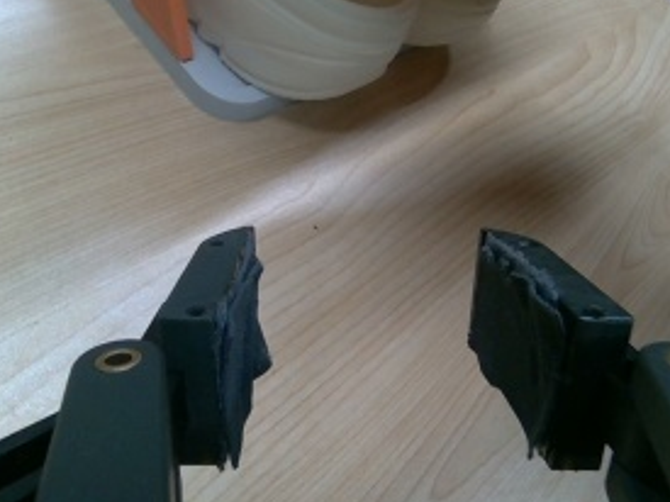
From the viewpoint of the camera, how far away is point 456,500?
0.199 meters

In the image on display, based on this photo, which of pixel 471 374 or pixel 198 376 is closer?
pixel 198 376

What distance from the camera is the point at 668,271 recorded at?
0.322 metres

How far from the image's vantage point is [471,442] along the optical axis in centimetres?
21.3

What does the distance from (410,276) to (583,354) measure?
164 mm

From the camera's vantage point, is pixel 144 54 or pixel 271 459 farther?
pixel 144 54

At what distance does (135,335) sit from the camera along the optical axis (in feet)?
0.584

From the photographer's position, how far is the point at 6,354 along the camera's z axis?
0.521 ft

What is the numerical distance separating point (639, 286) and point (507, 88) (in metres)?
0.142

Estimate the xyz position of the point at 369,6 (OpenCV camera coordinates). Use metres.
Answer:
(0.014, -0.099, 0.216)

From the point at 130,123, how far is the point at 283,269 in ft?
0.288

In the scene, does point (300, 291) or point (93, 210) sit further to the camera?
point (300, 291)

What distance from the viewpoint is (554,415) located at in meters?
0.079

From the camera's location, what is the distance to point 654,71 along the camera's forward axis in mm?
439

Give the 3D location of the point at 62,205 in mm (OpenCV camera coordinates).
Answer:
(-99, -16, 188)

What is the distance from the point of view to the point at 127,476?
0.051 metres

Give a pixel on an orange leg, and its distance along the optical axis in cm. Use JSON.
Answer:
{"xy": [162, 1], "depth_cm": 21.4}

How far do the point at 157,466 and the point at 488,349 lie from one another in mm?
68
